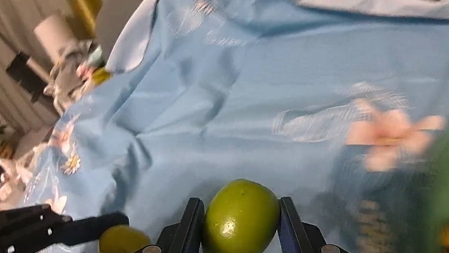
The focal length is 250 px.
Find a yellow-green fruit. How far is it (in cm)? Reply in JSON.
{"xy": [242, 216], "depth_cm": 9.9}
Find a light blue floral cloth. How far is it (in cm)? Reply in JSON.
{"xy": [326, 107], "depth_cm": 25.8}
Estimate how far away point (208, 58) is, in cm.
45.6
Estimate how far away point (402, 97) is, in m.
0.25
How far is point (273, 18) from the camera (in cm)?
43.6
